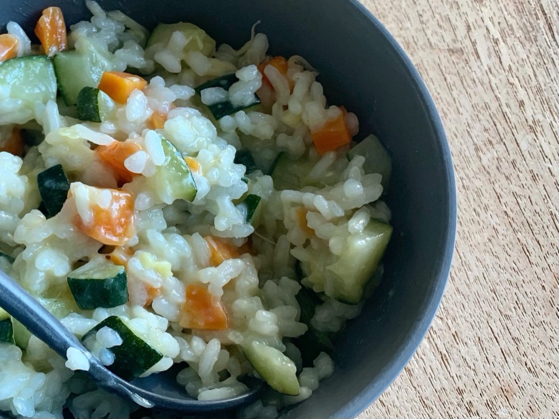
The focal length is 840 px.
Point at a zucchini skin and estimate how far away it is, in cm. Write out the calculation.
Location: (128, 350)
Opposite edges: (101, 321), (146, 370)
Size in pixels = √((146 − 101)² + (370 − 321)²) = 67 px
Actual size ≈ 1.7 cm
Depth = focal length × actual size ÷ size in pixels = 840 × 1.7 ÷ 67 = 21.3 cm
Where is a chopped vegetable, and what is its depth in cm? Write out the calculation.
Location: (351, 263)
Opposite edges: (325, 289), (391, 226)
Size in pixels = √((391 − 325)² + (289 − 226)²) = 91 px
Actual size ≈ 2.6 cm
Depth = focal length × actual size ÷ size in pixels = 840 × 2.6 ÷ 91 = 24.0 cm
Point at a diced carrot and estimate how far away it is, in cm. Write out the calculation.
Location: (111, 220)
Opposite edges: (89, 236), (134, 202)
Size in pixels = √((134 − 89)² + (236 − 202)²) = 56 px
Actual size ≈ 1.5 cm
Depth = focal length × actual size ÷ size in pixels = 840 × 1.5 ÷ 56 = 22.5 cm
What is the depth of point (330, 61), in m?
0.25
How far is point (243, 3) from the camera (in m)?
0.25
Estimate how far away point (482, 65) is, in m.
0.28
